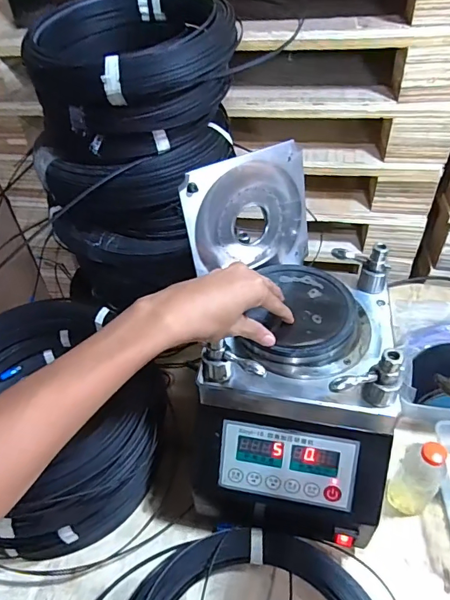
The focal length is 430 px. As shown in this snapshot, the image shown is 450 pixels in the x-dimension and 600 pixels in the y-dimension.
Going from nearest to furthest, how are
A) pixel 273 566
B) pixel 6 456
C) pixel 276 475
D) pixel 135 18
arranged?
pixel 6 456 → pixel 276 475 → pixel 273 566 → pixel 135 18

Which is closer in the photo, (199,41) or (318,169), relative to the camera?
(199,41)

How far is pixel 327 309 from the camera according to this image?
50.5 centimetres

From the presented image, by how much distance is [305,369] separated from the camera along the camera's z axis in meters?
0.482

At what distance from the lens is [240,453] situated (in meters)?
0.502

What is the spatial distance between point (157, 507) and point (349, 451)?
296 millimetres

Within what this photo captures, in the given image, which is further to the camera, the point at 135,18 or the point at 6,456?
the point at 135,18

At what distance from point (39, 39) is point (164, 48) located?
196mm

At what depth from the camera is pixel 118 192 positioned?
2.192ft

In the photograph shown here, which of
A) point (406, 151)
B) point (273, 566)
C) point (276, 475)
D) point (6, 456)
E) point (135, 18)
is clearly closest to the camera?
point (6, 456)

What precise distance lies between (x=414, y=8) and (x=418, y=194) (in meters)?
0.353

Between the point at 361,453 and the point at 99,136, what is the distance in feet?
1.765

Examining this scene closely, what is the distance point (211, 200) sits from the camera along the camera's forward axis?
0.502m

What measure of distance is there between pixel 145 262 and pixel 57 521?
42.7 centimetres

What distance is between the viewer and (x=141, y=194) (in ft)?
2.225

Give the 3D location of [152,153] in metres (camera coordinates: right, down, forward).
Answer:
(-0.108, -0.219, 0.639)

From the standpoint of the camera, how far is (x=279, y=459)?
0.497 m

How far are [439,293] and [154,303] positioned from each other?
0.737m

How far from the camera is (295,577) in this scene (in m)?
0.534

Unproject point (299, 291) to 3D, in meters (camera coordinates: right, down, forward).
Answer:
(0.092, -0.011, 0.532)

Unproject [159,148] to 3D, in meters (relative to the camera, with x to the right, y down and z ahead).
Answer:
(-0.098, -0.225, 0.636)

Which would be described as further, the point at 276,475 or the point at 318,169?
the point at 318,169

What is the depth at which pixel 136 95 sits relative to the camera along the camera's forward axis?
1.915 ft
